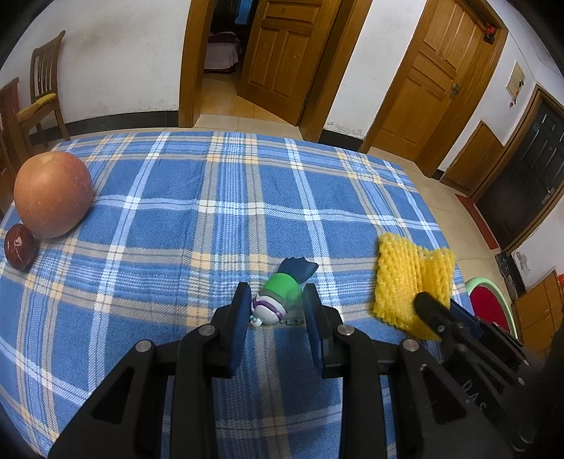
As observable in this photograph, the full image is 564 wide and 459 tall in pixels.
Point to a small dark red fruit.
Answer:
(19, 247)

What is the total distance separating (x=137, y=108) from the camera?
40.50 inches

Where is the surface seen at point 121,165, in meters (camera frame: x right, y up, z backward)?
(-0.157, 0.068, -0.166)

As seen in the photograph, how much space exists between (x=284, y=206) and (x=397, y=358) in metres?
0.140

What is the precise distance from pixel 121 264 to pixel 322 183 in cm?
18.9

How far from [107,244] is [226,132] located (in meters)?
0.180

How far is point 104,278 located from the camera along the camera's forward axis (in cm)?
10.5

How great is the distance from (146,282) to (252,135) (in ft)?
0.651

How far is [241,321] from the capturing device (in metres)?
0.090

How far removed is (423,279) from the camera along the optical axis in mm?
139

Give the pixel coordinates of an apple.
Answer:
[53,194]

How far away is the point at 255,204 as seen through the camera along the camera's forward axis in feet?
0.564

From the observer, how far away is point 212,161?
7.65 inches

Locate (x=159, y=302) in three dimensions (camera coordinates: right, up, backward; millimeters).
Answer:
(-71, -41, -109)

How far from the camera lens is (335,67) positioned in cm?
99.4

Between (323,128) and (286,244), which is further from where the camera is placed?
(323,128)

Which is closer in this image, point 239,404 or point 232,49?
point 239,404

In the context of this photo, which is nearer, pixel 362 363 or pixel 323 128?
pixel 362 363

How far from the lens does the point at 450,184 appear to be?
6.130 feet
